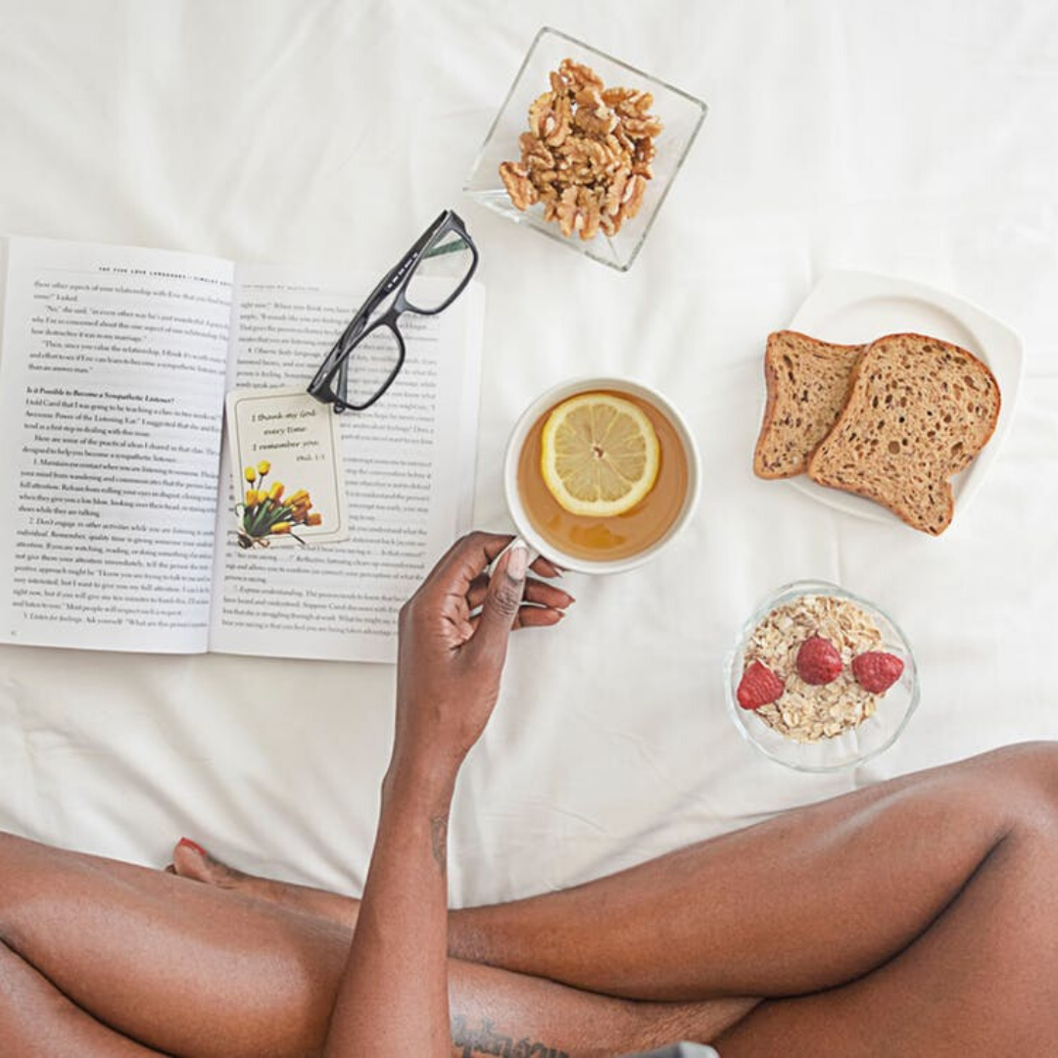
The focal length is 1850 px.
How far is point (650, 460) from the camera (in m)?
0.979
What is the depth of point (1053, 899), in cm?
92.6
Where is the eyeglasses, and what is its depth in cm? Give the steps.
Pixel: (383, 312)
Edges: (328, 402), (463, 224)
Span in the image = √((463 − 328)² + (402 − 224)²) = 223 px
Physical span ≈ 12.5 cm
Distance = focal length × physical span / span in the image = 1850 × 12.5 / 223 = 103.7 cm
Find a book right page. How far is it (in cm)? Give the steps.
Pixel: (378, 472)
Edges: (317, 656), (371, 281)
Span in the image = √((371 − 317)² + (656 − 281)²) = 379 px
Physical span ≈ 21.4 cm
Distance = focal length × physical span / span in the image = 1850 × 21.4 / 379 = 104.5 cm
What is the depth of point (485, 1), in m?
1.046
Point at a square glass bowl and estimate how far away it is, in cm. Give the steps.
Pixel: (516, 121)
Edges: (489, 130), (684, 158)
Span in the image = √((684 − 489)² + (158 − 130)²) = 197 px
Physical span ≈ 11.0 cm
Distance = focal length × physical span / span in the image = 1850 × 11.0 / 197 = 103.3 cm
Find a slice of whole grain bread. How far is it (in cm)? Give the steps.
Pixel: (910, 427)
Edges: (870, 498), (956, 345)
Span in the image = √((956 − 870)² + (498 − 345)²) = 176 px
Physical span ≈ 9.7 cm
Distance = focal length × physical span / span in the image = 1850 × 9.7 / 176 = 102.0 cm
